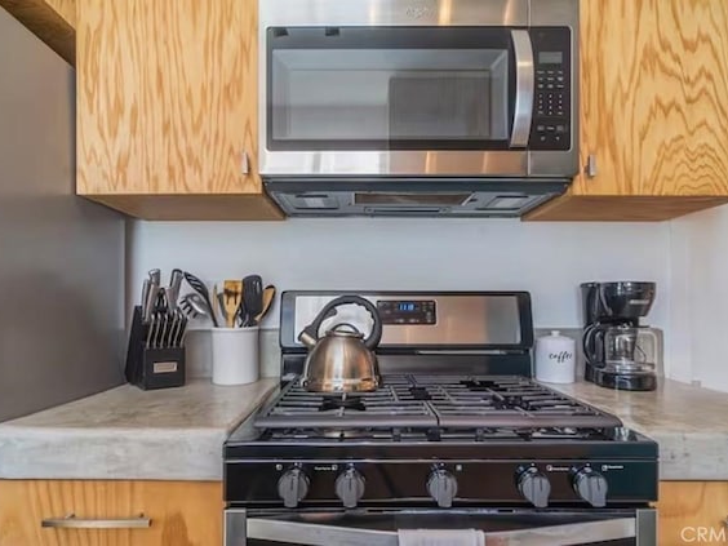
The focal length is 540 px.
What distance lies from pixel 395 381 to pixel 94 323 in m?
0.77

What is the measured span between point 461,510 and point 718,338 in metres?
1.02

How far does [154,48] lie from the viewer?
1.22 m

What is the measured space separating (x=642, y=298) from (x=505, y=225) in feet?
1.36

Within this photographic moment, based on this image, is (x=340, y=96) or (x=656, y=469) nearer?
(x=656, y=469)

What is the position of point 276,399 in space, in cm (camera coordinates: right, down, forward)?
(-19, 28, 120)

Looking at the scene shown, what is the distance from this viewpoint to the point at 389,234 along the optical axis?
1.57m

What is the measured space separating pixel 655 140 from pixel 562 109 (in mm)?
219

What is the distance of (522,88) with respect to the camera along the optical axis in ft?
3.81

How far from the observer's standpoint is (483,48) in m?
1.20

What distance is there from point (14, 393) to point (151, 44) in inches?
30.8

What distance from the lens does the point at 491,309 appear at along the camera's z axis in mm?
1494

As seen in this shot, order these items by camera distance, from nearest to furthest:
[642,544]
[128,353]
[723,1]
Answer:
[642,544] → [723,1] → [128,353]

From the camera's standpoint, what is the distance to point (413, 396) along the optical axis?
1.20 m

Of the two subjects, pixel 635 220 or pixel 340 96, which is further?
pixel 635 220

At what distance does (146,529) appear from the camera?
0.92 metres

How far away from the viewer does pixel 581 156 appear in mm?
1199

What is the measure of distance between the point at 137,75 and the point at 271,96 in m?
0.30

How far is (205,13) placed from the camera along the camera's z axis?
47.9 inches

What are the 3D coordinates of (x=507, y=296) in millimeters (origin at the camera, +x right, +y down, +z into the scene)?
(404, 65, 1501)

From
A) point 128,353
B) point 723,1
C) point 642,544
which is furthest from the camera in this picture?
point 128,353

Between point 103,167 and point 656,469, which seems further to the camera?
point 103,167

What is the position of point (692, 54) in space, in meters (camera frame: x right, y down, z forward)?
(0.74, -0.49, 1.19)
